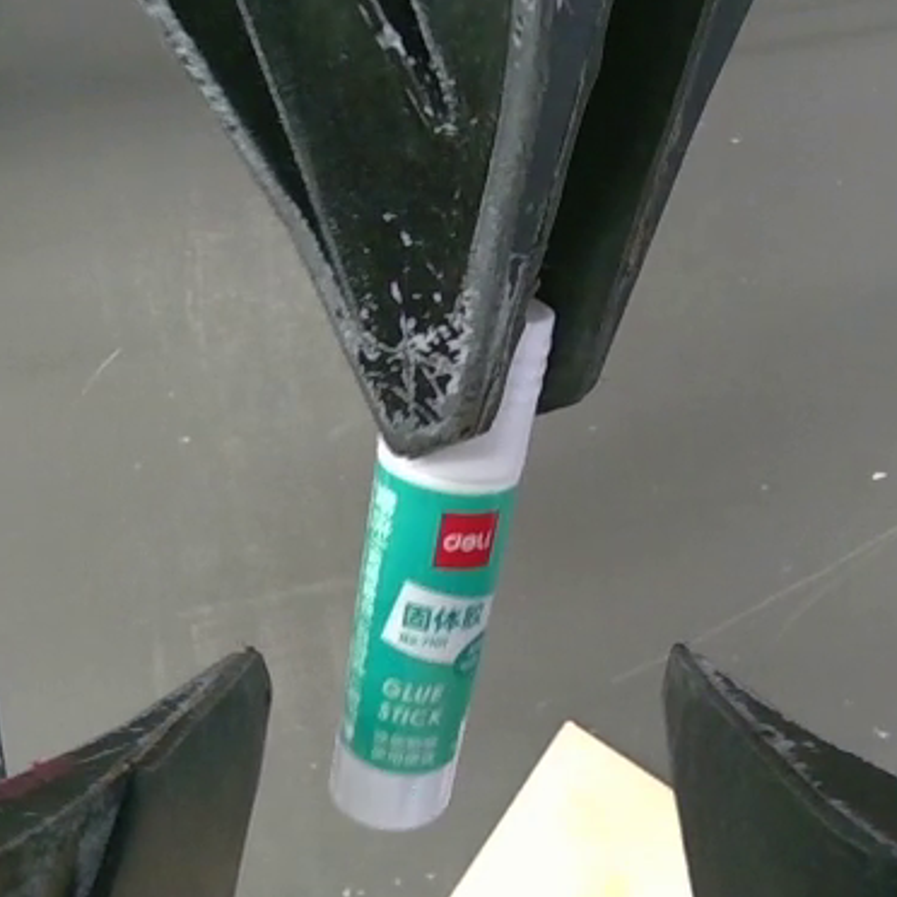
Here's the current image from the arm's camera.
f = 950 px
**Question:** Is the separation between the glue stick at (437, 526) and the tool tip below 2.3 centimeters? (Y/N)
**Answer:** N

